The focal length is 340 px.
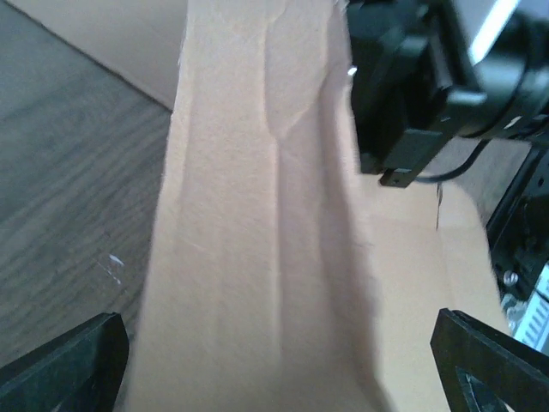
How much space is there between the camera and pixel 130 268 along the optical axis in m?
0.272

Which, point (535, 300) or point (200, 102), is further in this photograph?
point (535, 300)

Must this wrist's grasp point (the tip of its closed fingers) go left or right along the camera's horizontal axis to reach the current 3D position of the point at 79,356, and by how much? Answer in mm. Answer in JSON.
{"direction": "left", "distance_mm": 44}

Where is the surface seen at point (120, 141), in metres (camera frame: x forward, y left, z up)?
(0.292, 0.137, 0.059)

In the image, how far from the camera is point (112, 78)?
0.302 metres

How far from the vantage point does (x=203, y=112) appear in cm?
10.9

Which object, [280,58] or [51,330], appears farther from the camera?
[51,330]

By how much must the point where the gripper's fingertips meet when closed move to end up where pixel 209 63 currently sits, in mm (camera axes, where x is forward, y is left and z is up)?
(23, 25, 86)

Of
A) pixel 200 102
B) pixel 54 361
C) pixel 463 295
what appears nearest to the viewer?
pixel 54 361

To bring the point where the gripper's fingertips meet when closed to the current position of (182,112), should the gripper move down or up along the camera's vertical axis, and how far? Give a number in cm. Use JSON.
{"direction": "up", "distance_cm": 6.5}

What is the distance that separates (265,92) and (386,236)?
0.271m

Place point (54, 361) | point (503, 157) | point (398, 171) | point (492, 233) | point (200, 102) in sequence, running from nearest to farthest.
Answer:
point (54, 361)
point (200, 102)
point (398, 171)
point (492, 233)
point (503, 157)

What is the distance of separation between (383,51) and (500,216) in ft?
1.221

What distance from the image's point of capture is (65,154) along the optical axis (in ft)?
0.904

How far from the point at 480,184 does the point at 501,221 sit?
50mm

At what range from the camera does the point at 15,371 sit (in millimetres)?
63

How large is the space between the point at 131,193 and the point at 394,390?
0.956ft

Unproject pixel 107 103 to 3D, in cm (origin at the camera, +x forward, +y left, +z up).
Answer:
(29.5, 15.1, 9.3)

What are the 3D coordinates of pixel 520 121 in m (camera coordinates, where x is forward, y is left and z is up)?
(0.153, -0.111, 0.040)

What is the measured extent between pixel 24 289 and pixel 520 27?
1.106ft

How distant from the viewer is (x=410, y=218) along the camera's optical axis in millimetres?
368

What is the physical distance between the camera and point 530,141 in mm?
169

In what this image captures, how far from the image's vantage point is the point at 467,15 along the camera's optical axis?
12.6 centimetres

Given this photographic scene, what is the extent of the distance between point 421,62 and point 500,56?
1.51 inches

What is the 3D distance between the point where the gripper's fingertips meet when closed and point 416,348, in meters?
0.285

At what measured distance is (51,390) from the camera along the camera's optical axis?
0.211 ft

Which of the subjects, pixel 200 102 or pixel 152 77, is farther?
pixel 152 77
